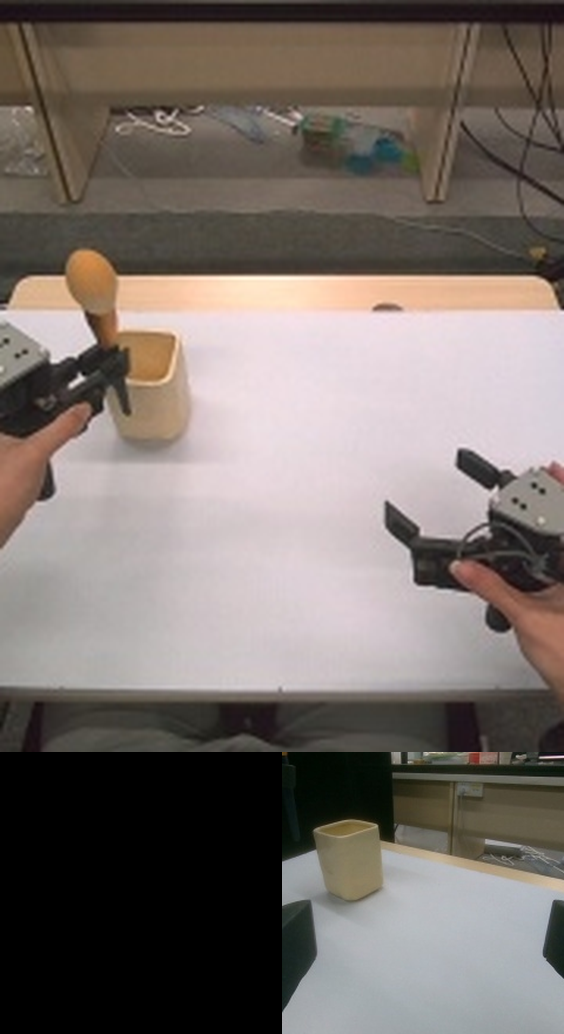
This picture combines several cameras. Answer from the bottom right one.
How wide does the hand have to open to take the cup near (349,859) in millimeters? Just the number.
97
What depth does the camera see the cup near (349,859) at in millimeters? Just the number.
371
